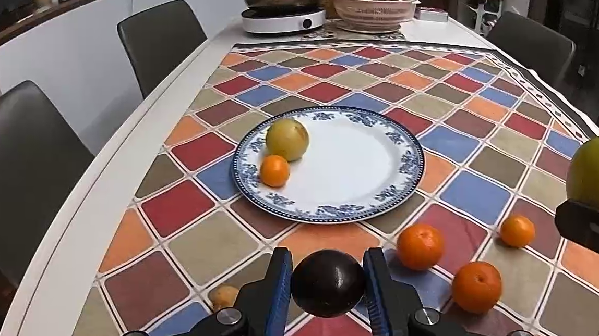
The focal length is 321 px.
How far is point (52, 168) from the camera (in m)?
0.56
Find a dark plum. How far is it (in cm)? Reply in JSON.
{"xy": [328, 283], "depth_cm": 9.9}
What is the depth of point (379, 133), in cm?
40.1
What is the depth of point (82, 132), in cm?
85.4
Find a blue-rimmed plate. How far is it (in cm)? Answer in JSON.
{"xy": [357, 202], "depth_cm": 30.6}
